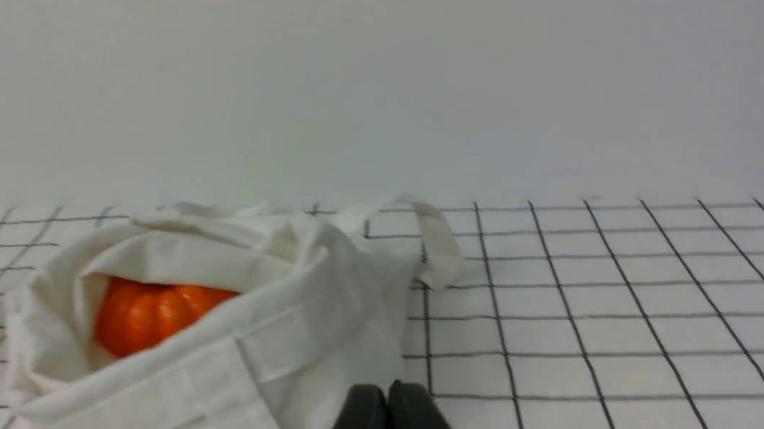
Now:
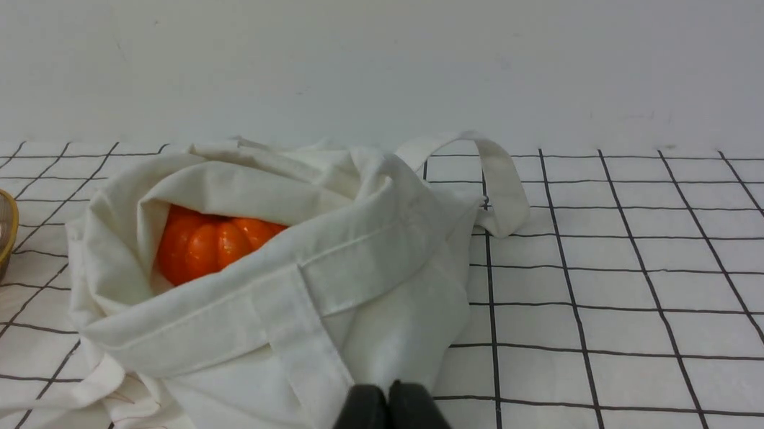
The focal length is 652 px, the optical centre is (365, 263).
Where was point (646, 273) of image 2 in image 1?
[573, 319]
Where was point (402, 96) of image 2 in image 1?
[340, 155]
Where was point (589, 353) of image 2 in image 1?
[519, 399]
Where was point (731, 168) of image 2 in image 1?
[651, 216]
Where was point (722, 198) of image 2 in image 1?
[643, 245]
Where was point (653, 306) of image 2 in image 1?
[578, 352]
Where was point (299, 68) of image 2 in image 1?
[239, 131]
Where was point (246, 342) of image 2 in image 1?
[182, 414]
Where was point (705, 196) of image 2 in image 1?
[627, 243]
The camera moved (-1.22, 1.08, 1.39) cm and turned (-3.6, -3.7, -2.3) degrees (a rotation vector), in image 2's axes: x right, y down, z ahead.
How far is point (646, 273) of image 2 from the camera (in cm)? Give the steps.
Match in image 1: (573, 319)
Lens distortion: small
Corrected for the turn = (573, 319) rotated by (3.6, 3.7, 2.3) degrees = (618, 288)
Shift in x = 618 - 646 = -28 px
Pixels from centre = 618 - 365 = 253 px
Depth = (focal length · move right - pixels from centre · move ahead) / shift = (652 · (-1.22) - 253 · 1.39) / (-28) = (-795.44 - 351.67) / (-28) = -1147.11 / (-28) = 41.0 cm
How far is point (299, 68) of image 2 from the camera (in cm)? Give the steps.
Match in image 1: (239, 131)
Lens distortion: small
Corrected for the turn = (239, 131) rotated by (3.6, 3.7, 2.3) degrees = (287, 85)
Shift in y = 85 - 68 = 17 px
Pixels from centre = 85 - 263 = -178 px
Depth = (focal length · move down - pixels from centre · move ahead) / shift = (652 · 1.08 - (-178) · 1.39) / 17 = (704.16 - (-247.42)) / 17 = 951.58 / 17 = 56.0 cm
